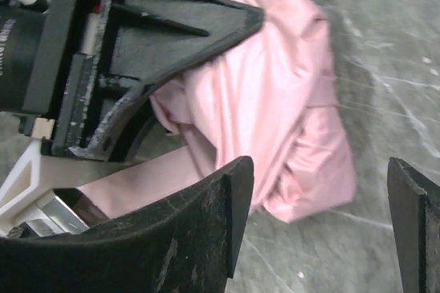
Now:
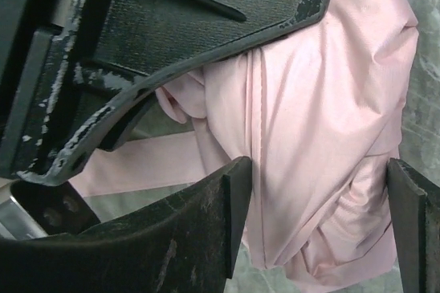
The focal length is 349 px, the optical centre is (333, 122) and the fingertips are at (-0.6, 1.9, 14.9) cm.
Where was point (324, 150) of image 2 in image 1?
[277, 105]
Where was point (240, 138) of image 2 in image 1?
[214, 114]
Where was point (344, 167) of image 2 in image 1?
[293, 114]
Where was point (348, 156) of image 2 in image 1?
[294, 106]
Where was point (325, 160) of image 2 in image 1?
[280, 113]
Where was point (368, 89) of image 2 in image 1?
[299, 58]
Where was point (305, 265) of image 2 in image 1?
[280, 197]
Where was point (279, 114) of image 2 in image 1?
[242, 91]
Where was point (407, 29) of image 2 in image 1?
[319, 20]
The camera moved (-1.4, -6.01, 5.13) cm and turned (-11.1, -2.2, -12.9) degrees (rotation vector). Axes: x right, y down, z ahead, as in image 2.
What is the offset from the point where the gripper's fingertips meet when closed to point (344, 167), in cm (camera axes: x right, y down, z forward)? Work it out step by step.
Match in image 1: (293, 114)
Lens distortion: small
Without the rotation = (293, 114) rotated by (11.1, 2.2, 12.9) degrees = (316, 38)
Disparity in y = 38 - 167 = -129 px
Pixels from centre = 38 - 122 = -84 px
Depth = (focal length * move down - pixels from centre * move ahead) / disparity = (349 * (-6.01) - (-84) * 5.13) / (-129) = (-2097.49 - (-430.92)) / (-129) = -1666.57 / (-129) = 12.9 cm
Right of the camera = (x - centre x) * depth / focal length = (344 - 333) * 12.9 / 349 = 0.4 cm
Down from the camera = (y - centre y) * depth / focal length = (167 - 122) * 12.9 / 349 = 1.7 cm
From the fingertips = (right, down, depth) - fingertips = (0.4, 1.7, 12.9) - (-0.6, 1.9, 14.9) = (1.0, -0.2, -2.0) cm
Is that point where the fingertips would close? maybe
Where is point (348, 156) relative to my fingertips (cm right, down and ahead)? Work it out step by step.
Match in image 1: (294, 106)
Lens distortion: small
Without the rotation = (294, 106) rotated by (11.1, 2.2, 12.9) degrees = (319, 30)
Disparity in y = 30 - 156 = -126 px
Pixels from centre = 30 - 122 = -92 px
Depth = (focal length * move down - pixels from centre * move ahead) / disparity = (349 * (-6.01) - (-92) * 5.13) / (-126) = (-2097.49 - (-471.96)) / (-126) = -1625.53 / (-126) = 12.9 cm
Right of the camera = (x - centre x) * depth / focal length = (348 - 333) * 12.9 / 349 = 0.6 cm
Down from the camera = (y - centre y) * depth / focal length = (156 - 122) * 12.9 / 349 = 1.3 cm
From the fingertips = (right, down, depth) - fingertips = (0.6, 1.3, 12.9) - (-0.6, 1.9, 14.9) = (1.2, -0.6, -2.0) cm
Is that point where the fingertips would close? no
